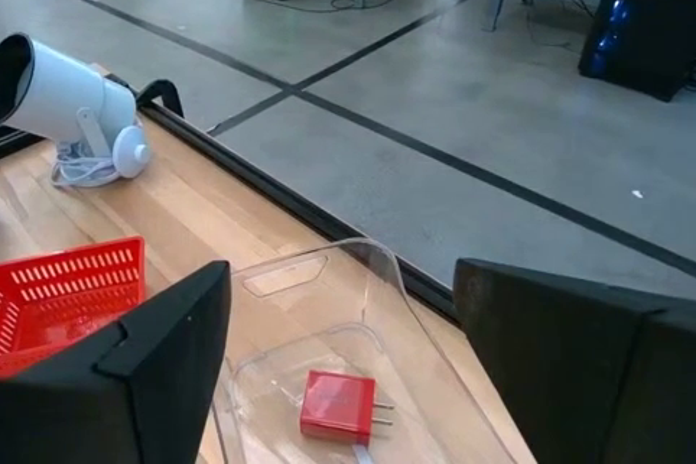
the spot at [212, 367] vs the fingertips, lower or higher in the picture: lower
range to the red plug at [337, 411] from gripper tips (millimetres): 298
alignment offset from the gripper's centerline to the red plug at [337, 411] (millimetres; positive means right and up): 15, -228
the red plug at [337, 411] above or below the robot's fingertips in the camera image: below
